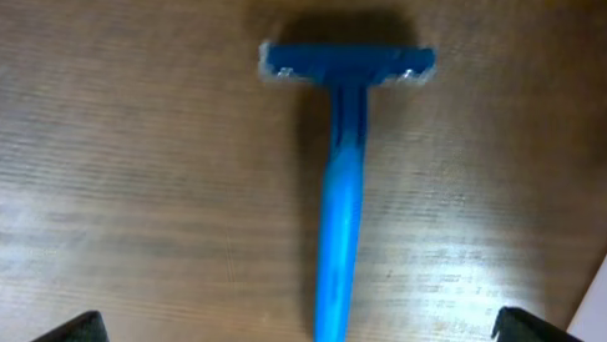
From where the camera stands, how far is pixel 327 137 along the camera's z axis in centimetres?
11.7

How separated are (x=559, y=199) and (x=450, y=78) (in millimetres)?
56

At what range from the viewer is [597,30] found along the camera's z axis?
0.105m

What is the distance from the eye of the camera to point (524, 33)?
0.106 metres

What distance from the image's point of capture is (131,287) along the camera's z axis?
5.49 inches

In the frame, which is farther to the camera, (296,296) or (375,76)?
(296,296)

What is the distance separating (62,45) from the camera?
10.6 centimetres

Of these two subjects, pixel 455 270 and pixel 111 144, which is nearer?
pixel 111 144

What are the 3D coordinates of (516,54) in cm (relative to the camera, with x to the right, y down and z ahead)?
(5.7, -3.1, 10.8)

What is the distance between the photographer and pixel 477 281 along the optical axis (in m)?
0.140

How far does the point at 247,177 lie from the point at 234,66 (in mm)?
33

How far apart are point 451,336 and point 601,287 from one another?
0.055 m

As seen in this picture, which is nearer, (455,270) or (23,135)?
(23,135)

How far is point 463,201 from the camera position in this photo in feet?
0.415

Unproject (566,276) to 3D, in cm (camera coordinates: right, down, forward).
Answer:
(9.3, 3.7, 14.0)

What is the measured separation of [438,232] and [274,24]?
81mm

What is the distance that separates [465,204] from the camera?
0.127 metres
